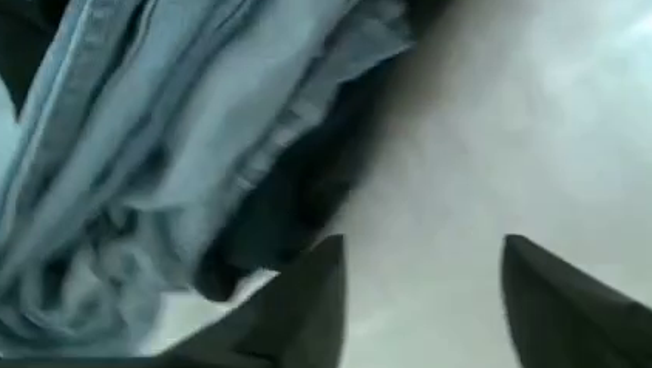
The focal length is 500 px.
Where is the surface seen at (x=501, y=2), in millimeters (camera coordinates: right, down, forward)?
(96, -99, 263)

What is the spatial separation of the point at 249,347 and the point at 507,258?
0.060m

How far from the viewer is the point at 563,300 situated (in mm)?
74

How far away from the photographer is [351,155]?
1.035 feet

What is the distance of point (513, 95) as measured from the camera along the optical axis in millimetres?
259

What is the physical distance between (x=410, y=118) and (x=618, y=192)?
0.392ft

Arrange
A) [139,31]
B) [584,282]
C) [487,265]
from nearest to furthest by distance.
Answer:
[584,282] → [139,31] → [487,265]

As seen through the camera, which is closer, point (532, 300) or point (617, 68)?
point (532, 300)

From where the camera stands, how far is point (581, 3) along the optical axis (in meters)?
0.240

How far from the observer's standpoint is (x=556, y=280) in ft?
0.259

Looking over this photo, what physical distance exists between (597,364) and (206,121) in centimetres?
17.8

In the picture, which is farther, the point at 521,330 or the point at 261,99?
the point at 261,99

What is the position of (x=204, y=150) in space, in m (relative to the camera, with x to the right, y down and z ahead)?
(-0.050, -0.014, 0.217)

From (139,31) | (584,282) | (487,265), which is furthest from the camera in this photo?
(487,265)

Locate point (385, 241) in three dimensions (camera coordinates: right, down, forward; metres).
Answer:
(0.037, 0.035, 0.301)

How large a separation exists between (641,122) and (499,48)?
3.21 inches

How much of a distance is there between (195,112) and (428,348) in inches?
7.17

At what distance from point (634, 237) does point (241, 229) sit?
191 millimetres

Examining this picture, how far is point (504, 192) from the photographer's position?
10.30 inches

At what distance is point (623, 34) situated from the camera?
0.755ft

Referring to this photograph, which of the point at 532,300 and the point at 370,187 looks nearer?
the point at 532,300

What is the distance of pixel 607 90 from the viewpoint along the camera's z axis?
9.21 inches

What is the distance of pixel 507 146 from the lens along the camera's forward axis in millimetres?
261
